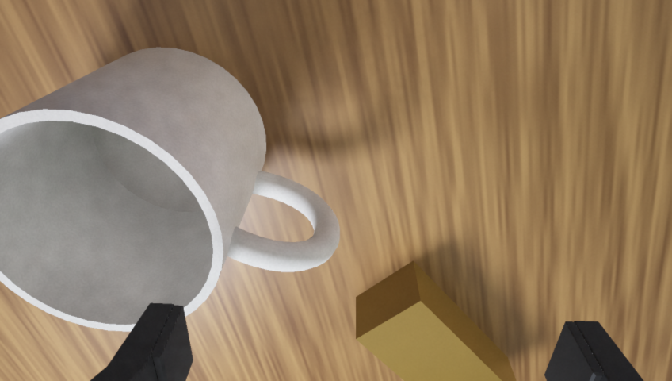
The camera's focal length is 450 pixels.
What's the forward offset of the block from the fingertips along the tool axis? (in m) Leave out the unit. 0.068
Gripper-to-surface at x=110, y=5 alignment offset, please. (in m) Leave out the unit. Count right and down as positive. (-0.098, -0.067)
Need to align with the surface at x=218, y=43: what's my horizontal and vertical correction? (in m) Leave out the unit. Use signs: + is right and down. (-0.058, -0.053)
